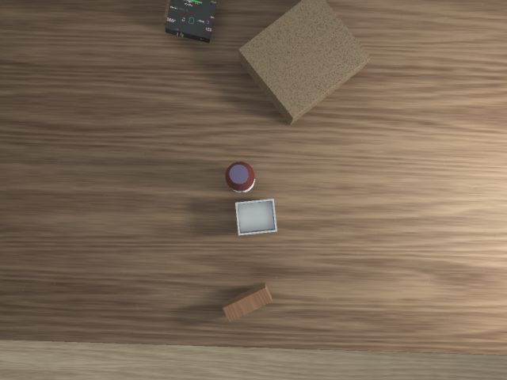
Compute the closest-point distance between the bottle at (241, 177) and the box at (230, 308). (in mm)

176

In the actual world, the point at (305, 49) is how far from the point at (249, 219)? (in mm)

331

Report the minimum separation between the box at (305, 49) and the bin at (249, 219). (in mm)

148

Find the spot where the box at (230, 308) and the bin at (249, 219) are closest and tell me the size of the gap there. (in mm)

97

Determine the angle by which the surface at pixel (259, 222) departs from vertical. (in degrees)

90

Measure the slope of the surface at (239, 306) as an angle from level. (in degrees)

0

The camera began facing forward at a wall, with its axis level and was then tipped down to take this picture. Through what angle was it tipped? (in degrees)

87

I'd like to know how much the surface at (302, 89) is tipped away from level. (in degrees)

0

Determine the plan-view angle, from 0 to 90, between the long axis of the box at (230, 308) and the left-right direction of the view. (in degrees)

26

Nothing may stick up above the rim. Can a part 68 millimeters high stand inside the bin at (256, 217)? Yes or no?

no

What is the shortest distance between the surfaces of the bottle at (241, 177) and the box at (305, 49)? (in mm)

118

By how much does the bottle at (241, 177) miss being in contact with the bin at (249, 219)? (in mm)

17

